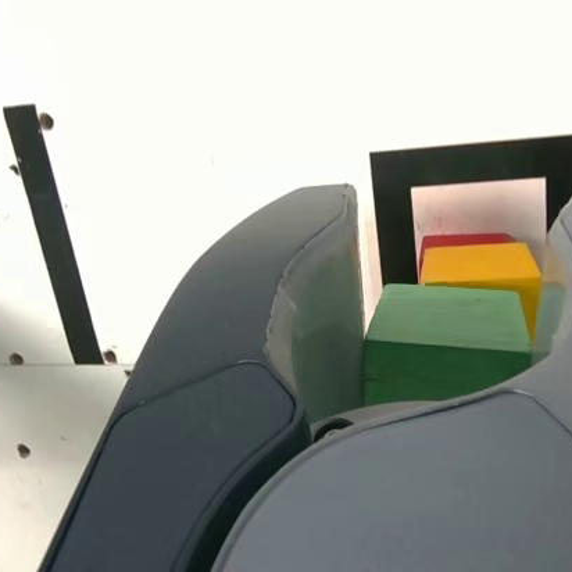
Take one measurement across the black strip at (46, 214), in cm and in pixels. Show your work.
True size ≈ 14.7 cm
Edge pixels: (18, 107), (86, 362)
Apparent size = √((86 - 18)² + (362 - 107)²) = 264 px
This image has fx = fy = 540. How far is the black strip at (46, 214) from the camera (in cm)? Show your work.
Depth = focal length · true size / apparent size = 540 · 14.7 / 264 = 30.1 cm
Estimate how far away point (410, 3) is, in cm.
23.4
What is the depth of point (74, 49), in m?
0.27
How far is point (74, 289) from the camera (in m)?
0.30
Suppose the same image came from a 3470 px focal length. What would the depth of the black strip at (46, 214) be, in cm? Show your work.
Depth = focal length · true size / apparent size = 3470 · 14.7 / 264 = 193.2 cm
